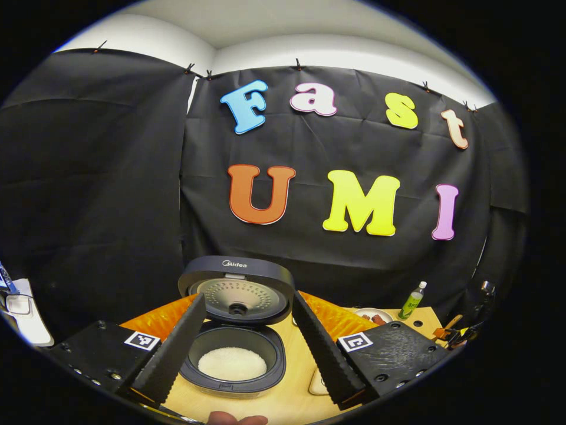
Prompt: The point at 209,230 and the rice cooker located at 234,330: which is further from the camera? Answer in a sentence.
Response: When the point at 209,230 and the rice cooker located at 234,330 are compared by camera distance, the farther is the point at 209,230.

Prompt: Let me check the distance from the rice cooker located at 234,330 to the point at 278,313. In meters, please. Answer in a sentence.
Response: The point at 278,313 lies at a distance from the rice cooker located at 234,330 of about 0.12 meters.

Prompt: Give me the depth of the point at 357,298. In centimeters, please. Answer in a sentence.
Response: The point at 357,298 is at a depth of 76 centimeters.

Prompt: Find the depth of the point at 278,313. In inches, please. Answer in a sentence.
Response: Measured from the camera, the point at 278,313 is 13 inches away.

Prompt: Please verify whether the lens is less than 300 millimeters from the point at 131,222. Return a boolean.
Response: False

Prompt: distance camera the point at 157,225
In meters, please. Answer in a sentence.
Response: The point at 157,225 is at a depth of 0.71 meters.

